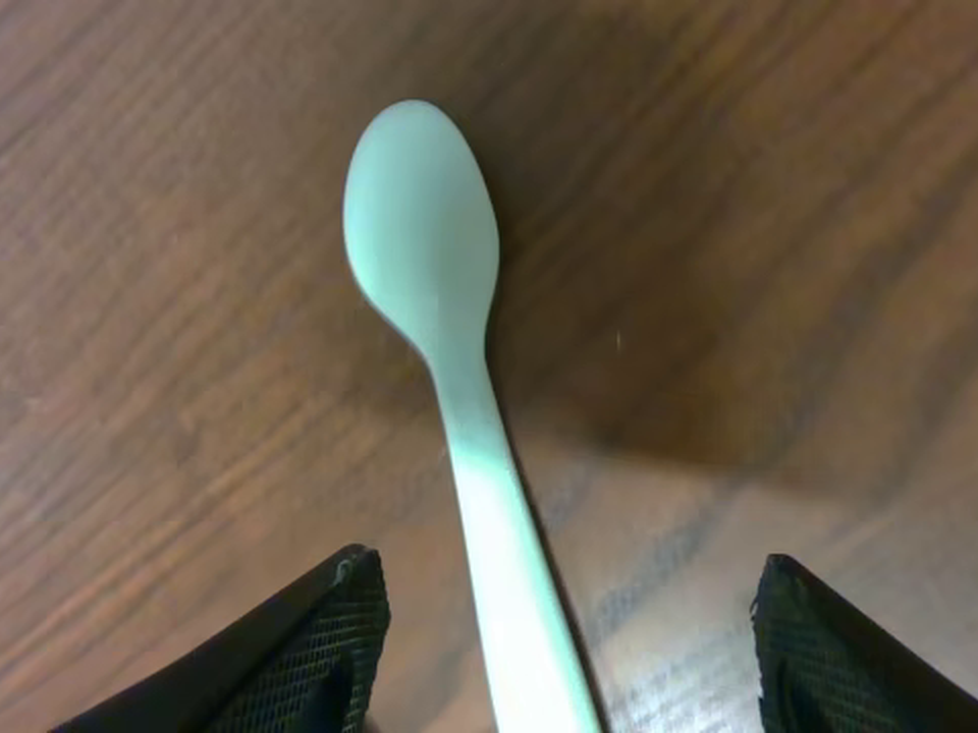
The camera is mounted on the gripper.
<question>How far off is the pale green utensil at (416,206) from the hand's fingertips? Roughly is fine.</question>
<answer>That's about 8 cm.</answer>
